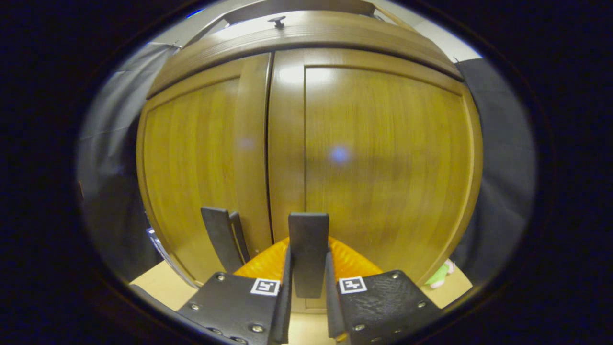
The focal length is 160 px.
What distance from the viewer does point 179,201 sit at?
155 mm

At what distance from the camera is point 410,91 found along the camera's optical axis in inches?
4.60

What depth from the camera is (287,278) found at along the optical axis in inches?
2.89

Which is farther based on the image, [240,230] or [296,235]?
[240,230]

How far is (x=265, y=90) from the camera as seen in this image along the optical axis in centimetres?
12.3

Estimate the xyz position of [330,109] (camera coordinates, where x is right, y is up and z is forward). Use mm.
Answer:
(21, 69, 126)

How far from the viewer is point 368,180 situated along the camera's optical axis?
138 millimetres

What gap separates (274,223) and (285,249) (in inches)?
1.61

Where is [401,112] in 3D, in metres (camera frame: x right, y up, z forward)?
(0.095, 0.074, 0.122)

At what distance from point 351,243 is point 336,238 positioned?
0.02 metres

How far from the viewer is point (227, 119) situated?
13.4 centimetres

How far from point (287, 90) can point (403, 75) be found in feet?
0.45

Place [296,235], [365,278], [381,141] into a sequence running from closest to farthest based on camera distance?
[365,278], [296,235], [381,141]

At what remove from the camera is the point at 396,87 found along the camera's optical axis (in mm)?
117

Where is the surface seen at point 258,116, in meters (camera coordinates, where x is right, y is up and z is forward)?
(-0.045, 0.063, 0.128)

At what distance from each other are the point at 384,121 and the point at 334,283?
0.15 metres

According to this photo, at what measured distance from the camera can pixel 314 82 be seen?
12.2 cm

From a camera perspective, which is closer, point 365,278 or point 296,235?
point 365,278

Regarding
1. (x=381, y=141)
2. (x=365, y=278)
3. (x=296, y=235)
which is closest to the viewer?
(x=365, y=278)

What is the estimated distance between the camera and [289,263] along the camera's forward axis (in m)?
0.09

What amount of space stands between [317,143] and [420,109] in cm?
12.8

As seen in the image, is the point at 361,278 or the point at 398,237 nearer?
the point at 361,278

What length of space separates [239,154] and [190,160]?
0.07 m
